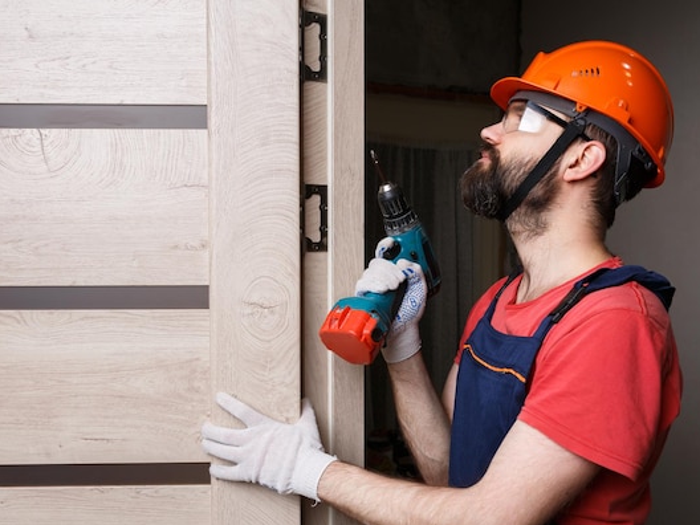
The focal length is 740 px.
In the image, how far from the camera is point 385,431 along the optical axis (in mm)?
4383

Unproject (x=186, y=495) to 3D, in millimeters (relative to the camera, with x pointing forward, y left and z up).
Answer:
(1399, 308, -438)

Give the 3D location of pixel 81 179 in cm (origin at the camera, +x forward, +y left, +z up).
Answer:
(137, 49, 15)

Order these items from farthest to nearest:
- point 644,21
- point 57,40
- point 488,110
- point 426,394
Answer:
1. point 488,110
2. point 644,21
3. point 426,394
4. point 57,40

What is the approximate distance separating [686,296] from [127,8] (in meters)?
2.85

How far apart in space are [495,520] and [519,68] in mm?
4327

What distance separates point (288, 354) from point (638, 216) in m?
2.83

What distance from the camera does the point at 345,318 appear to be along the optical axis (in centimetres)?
132

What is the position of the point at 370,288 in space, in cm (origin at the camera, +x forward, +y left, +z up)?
(139, -4, -5)

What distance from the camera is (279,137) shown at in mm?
1381

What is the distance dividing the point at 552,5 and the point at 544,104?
3.43 metres

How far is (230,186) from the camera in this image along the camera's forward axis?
1.37 m

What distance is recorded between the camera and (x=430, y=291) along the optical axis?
5.30ft

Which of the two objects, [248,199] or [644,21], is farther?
[644,21]

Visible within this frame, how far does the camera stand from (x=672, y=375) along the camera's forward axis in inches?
52.7

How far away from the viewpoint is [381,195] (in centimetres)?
151

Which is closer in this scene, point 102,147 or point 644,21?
point 102,147

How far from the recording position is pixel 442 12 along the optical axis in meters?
4.97

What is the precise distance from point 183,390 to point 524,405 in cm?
62

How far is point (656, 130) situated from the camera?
146 cm

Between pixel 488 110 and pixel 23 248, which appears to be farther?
pixel 488 110

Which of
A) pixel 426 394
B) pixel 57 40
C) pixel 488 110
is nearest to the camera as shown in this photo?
pixel 57 40

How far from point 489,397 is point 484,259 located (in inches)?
147
